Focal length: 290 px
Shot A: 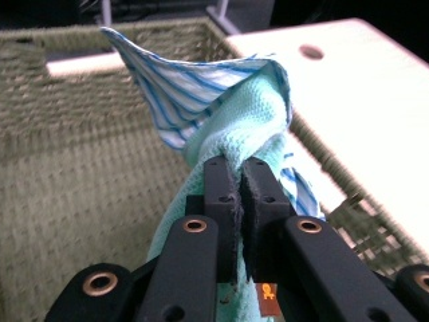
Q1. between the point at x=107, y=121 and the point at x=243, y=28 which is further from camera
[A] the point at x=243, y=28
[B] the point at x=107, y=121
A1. [A]

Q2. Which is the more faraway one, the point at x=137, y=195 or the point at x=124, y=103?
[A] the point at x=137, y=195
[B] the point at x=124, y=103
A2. [B]

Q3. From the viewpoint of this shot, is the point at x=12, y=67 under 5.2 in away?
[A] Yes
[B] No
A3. [B]

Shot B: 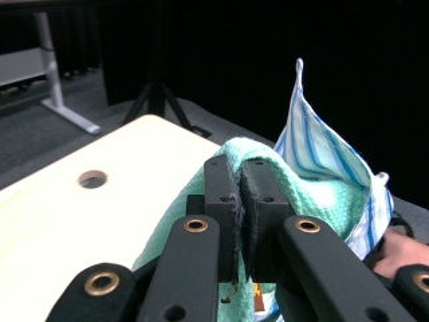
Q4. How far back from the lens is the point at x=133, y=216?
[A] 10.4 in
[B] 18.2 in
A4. [B]

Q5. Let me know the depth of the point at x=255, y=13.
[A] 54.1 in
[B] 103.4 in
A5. [A]

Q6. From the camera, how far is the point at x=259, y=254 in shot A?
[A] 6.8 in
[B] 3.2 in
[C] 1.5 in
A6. [B]

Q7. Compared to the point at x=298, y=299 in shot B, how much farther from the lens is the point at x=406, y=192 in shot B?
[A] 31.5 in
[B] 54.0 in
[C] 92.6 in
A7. [B]

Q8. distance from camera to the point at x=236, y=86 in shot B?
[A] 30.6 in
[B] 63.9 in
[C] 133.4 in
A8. [B]

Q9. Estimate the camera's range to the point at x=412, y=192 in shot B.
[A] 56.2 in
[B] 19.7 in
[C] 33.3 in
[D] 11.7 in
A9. [A]

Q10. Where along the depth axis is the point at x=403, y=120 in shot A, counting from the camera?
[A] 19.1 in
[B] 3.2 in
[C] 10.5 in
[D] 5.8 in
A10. [A]

